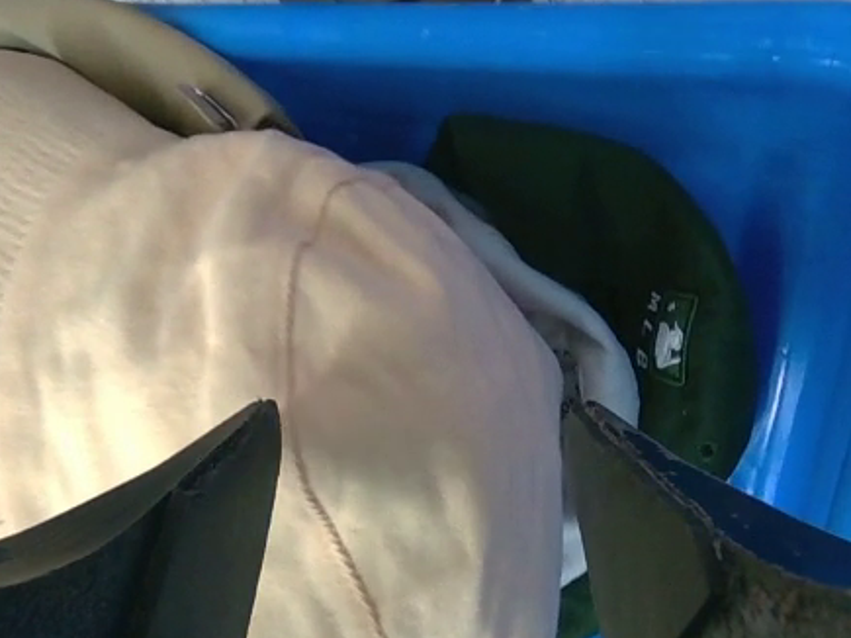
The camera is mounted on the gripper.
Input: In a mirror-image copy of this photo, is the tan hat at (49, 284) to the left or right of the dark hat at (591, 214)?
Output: Right.
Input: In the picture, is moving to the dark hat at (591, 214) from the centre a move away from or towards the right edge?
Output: Towards.
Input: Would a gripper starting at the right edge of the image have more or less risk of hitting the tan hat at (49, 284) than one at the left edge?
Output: Less.
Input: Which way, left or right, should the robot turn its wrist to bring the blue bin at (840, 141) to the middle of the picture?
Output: Right.
